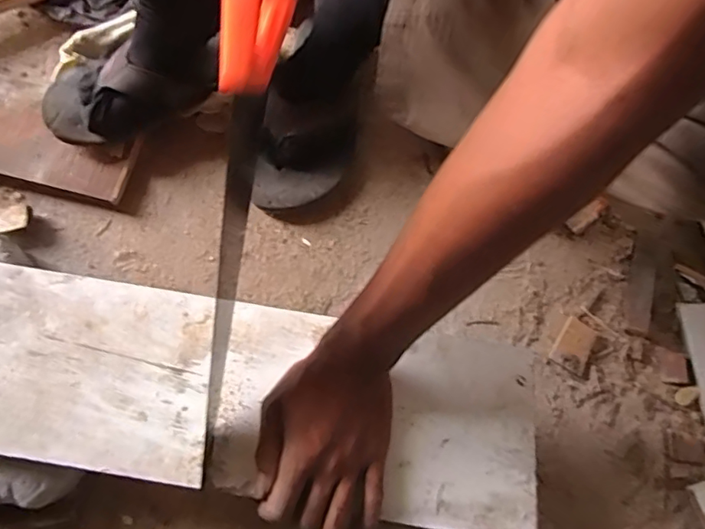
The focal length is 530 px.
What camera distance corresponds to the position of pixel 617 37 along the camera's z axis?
21.0 centimetres

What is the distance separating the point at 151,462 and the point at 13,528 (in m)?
0.155

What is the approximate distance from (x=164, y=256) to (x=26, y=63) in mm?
310

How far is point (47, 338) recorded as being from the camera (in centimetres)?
40.2

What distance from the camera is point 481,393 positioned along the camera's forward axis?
437 millimetres

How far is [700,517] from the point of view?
0.491 metres

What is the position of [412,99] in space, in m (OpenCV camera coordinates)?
(0.053, -0.152, 0.496)

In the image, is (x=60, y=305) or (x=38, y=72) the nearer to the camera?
(x=60, y=305)

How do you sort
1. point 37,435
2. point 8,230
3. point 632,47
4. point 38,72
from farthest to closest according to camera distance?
point 38,72
point 8,230
point 37,435
point 632,47

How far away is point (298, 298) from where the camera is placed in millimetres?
530

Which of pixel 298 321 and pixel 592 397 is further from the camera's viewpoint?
pixel 592 397

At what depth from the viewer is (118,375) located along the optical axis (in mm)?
398

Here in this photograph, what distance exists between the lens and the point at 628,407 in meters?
0.529

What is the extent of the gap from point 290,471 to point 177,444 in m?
0.092

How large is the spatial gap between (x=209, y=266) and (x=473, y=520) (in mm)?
332

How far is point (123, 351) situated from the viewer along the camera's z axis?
1.332 feet

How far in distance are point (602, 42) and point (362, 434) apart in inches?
10.95

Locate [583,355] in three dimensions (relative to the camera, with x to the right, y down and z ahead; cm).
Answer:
(22.2, 9.0, 53.6)

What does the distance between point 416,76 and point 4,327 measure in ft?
1.357

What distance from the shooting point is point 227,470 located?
0.386 meters

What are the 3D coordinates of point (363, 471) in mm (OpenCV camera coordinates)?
(6, 150, 379)

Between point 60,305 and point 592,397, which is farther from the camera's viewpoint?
point 592,397

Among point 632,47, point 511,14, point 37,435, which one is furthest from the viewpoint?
point 511,14
